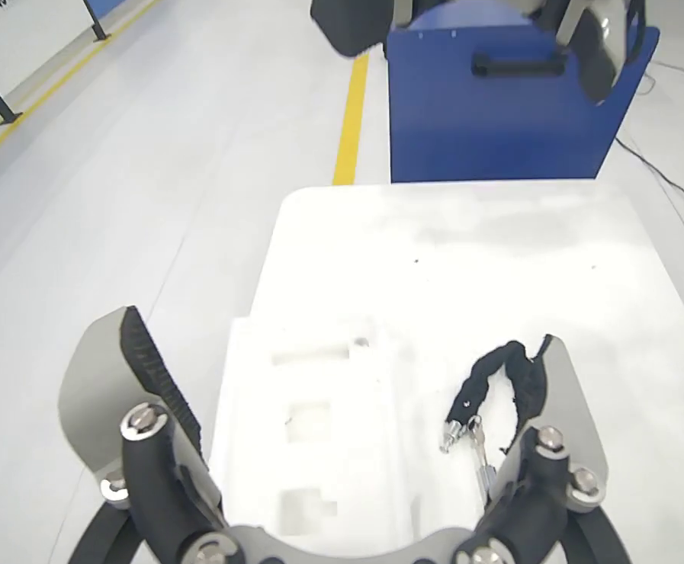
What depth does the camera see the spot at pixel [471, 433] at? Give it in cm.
38.6 cm or so.

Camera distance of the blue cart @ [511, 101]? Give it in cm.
About 62.6 cm from the camera.

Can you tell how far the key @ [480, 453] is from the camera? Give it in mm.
About 371 mm from the camera.

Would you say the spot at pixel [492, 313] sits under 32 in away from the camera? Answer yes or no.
yes

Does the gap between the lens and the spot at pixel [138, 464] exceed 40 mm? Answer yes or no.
yes

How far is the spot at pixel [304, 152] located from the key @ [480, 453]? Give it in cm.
I get 175.8 cm.

